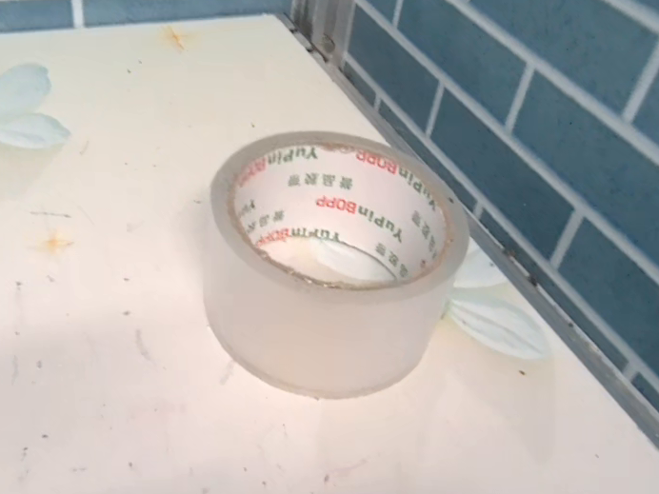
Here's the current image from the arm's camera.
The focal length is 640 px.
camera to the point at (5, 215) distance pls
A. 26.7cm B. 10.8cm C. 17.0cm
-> A.
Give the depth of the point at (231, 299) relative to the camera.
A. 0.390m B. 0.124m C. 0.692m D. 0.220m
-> D.
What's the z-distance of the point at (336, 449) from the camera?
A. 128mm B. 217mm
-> B.
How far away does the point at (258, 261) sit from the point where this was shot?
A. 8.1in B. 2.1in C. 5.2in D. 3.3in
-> A.
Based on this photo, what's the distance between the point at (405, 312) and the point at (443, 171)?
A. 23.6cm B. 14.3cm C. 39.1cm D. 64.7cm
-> A.
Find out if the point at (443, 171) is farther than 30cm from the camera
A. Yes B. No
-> A.
